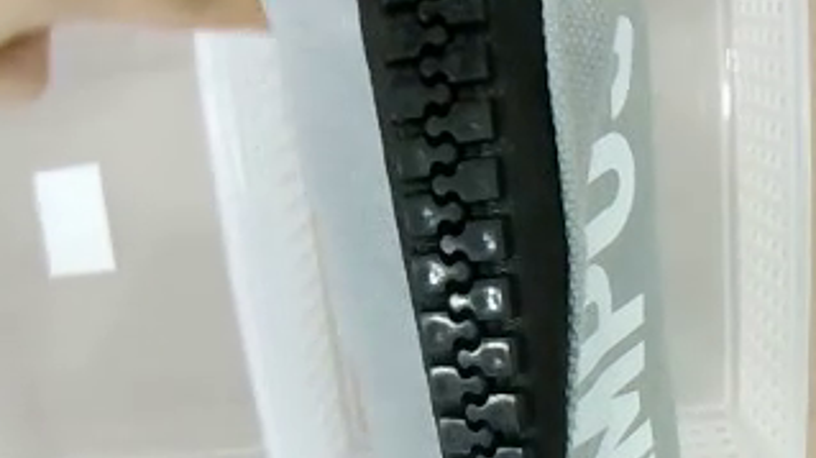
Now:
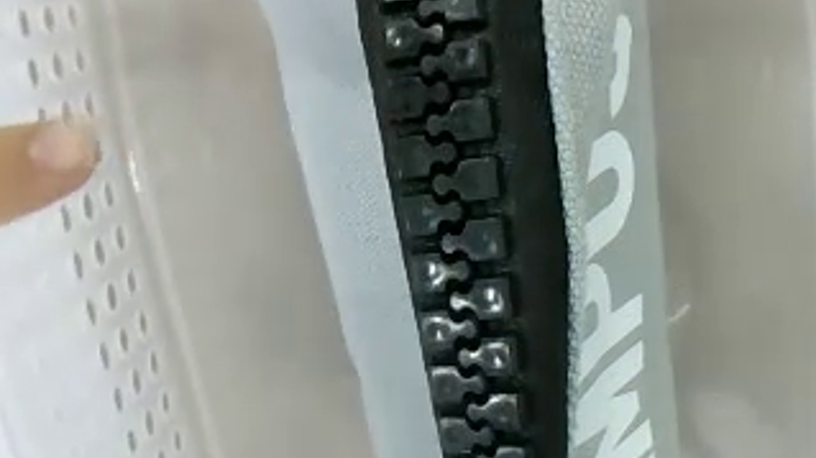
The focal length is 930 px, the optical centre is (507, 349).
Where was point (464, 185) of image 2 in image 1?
moved
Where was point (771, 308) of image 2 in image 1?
[691, 170]
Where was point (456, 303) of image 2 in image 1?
moved
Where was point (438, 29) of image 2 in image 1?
moved
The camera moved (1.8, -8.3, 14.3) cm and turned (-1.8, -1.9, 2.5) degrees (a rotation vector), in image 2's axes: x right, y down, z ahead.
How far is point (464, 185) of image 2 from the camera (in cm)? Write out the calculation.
Match in image 1: it moved, so can't triangulate
Depth ≈ 11.7 cm
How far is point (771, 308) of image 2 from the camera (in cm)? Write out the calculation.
Match in image 1: (691, 170)
Lens distortion: small
Without the rotation = (691, 170) rotated by (1.8, 1.9, -2.5) degrees = (716, 129)
Disparity in y = 129 − 308 = -179 px
Pixels from centre = 129 − 349 = -220 px
Depth = (focal length × move down − pixels from centre × move ahead) ÷ disparity = (930 × (-8.3) − (-220) × 14.3) ÷ (-179) = (-7719 − (-3146)) ÷ (-179) = -4573 ÷ (-179) = 25.5 cm
